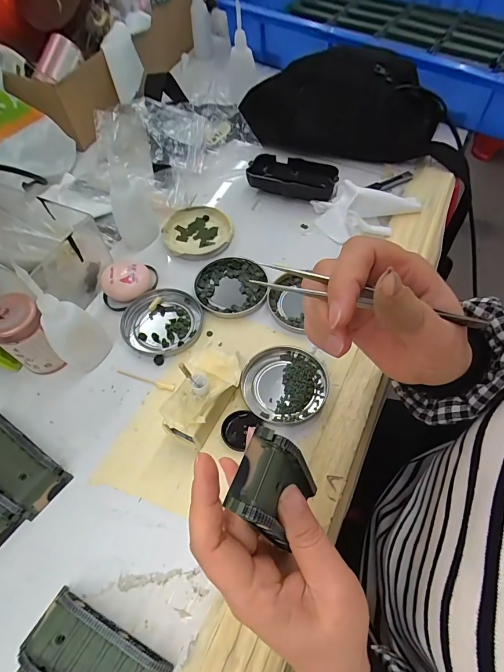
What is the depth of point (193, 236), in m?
0.418
